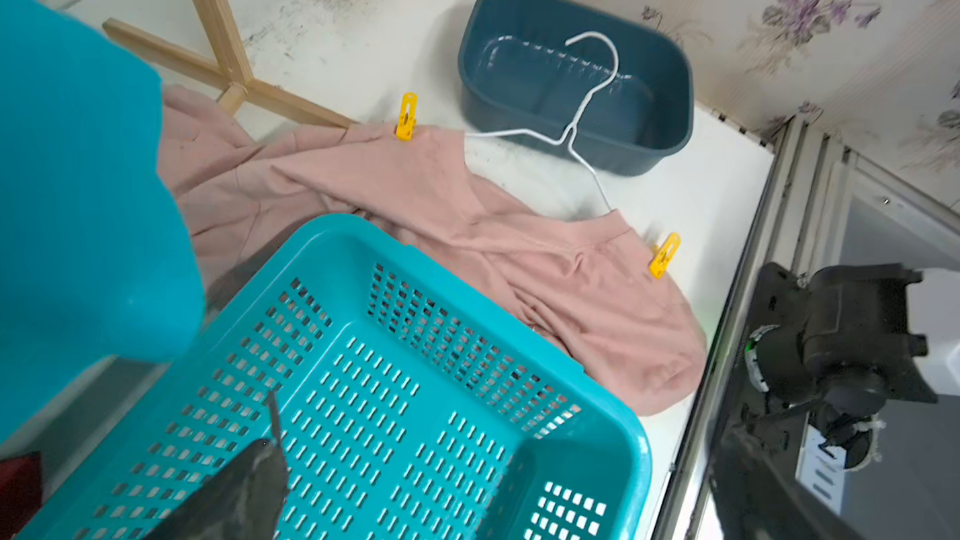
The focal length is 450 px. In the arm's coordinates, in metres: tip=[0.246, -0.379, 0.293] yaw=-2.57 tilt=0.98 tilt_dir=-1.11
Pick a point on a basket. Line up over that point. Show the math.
Basket: at (467, 459)
Where the gripper would land: (441, 466)
Gap right in the picture ≈ 0.020 m
Gap up in the picture ≈ 0.005 m
Picture right, in the arm's axes = (cos(yaw), sin(yaw)) = (cos(-2.57), sin(-2.57)) = (-0.841, -0.541)
Picture up, in the arm's axes = (-sin(yaw), cos(yaw)) = (0.541, -0.841)
Move = gap right · picture right + gap up · picture up = 0.020 · (-0.841, -0.541) + 0.005 · (0.541, -0.841) = (-0.014, -0.015) m
New position = tip + move = (0.246, -0.379) + (-0.014, -0.015) = (0.232, -0.394) m
Distance to move = √((-0.014)² + (-0.015)²) = 0.021 m
Lined up before moving (within 0.02 m)? 0.021 ≥ 0.02, so no
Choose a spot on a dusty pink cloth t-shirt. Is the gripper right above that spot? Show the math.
Dusty pink cloth t-shirt: at (561, 271)
Where the gripper would land: (441, 466)
Gap right in the picture ≈ 0.092 m
Gap up in the picture ≈ 0.137 m
Picture right, in the arm's axes = (cos(yaw), sin(yaw)) = (cos(-2.57), sin(-2.57)) = (-0.841, -0.541)
Picture up, in the arm's axes = (-sin(yaw), cos(yaw)) = (0.541, -0.841)
Move = gap right · picture right + gap up · picture up = 0.092 · (-0.841, -0.541) + 0.137 · (0.541, -0.841) = (-0.003, -0.165) m
New position = tip + move = (0.246, -0.379) + (-0.003, -0.165) = (0.243, -0.544) m
Distance to move = √((-0.003)² + (-0.165)²) = 0.165 m
Lined up (within 0.02 m)? 0.165 ≥ 0.02, so no
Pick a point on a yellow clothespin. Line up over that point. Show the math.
Yellow clothespin: at (668, 249)
Where the gripper would land: (441, 466)
Gap right in the picture ≈ 0.209 m
Gap up in the picture ≈ 0.173 m
Picture right, in the arm's axes = (cos(yaw), sin(yaw)) = (cos(-2.57), sin(-2.57)) = (-0.841, -0.541)
Picture up, in the arm's axes = (-sin(yaw), cos(yaw)) = (0.541, -0.841)
Move = gap right · picture right + gap up · picture up = 0.209 · (-0.841, -0.541) + 0.173 · (0.541, -0.841) = (-0.082, -0.259) m
New position = tip + move = (0.246, -0.379) + (-0.082, -0.259) = (0.164, -0.638) m
Distance to move = √((-0.082)² + (-0.259)²) = 0.272 m
Lined up before moving (within 0.02 m)? 0.272 ≥ 0.02, so no
